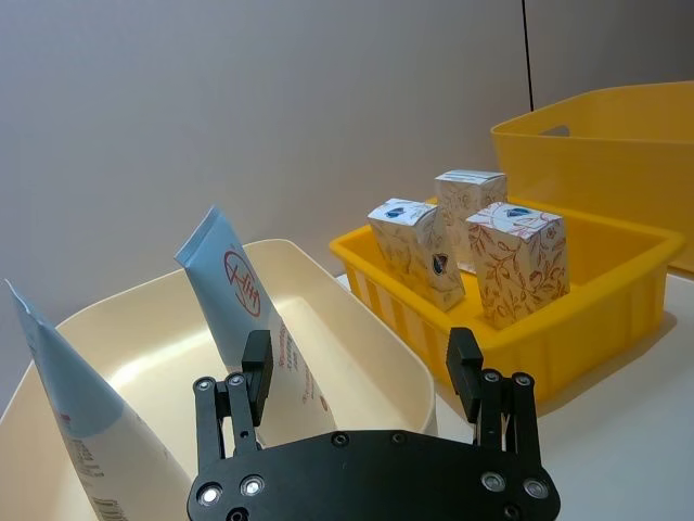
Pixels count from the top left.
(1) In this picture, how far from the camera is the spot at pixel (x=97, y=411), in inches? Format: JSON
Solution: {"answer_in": 7.4}
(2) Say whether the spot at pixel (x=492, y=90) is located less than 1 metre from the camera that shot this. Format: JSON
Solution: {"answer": true}
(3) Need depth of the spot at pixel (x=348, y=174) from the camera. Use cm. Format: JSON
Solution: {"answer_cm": 50.1}
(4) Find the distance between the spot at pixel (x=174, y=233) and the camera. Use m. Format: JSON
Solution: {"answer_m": 0.446}
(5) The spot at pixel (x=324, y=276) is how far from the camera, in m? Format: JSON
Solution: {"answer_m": 0.362}
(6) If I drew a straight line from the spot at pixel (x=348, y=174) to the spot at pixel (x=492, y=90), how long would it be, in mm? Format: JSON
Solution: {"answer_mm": 222}
